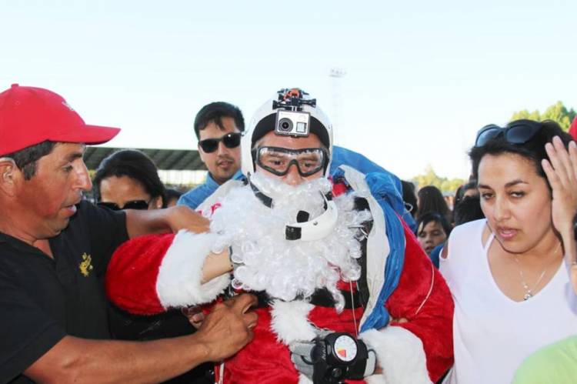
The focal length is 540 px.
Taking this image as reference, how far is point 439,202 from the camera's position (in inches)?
265

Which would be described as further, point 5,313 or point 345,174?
point 345,174

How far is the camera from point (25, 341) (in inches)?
80.2

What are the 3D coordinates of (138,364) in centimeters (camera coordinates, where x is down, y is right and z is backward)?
(72, -62, -223)

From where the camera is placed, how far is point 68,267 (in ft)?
8.16

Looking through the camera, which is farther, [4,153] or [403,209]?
[403,209]

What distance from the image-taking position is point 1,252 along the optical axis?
224cm

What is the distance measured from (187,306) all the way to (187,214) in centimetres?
50

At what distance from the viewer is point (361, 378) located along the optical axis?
2.52 metres

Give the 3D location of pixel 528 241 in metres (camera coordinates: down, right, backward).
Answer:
(0.24, 1.15, -2.58)

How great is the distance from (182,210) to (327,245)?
803 millimetres

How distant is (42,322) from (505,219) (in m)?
2.07

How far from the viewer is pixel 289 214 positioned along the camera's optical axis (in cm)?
258

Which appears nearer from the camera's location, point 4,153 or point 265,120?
point 4,153

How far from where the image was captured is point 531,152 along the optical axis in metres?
2.55

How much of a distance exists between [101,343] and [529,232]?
200 centimetres

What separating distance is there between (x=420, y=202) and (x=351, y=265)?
4.44m

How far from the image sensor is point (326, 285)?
8.58 feet

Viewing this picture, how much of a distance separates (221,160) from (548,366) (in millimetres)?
3674

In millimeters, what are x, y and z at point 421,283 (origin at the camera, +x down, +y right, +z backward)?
(444, 647, -2605)

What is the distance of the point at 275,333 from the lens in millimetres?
2633
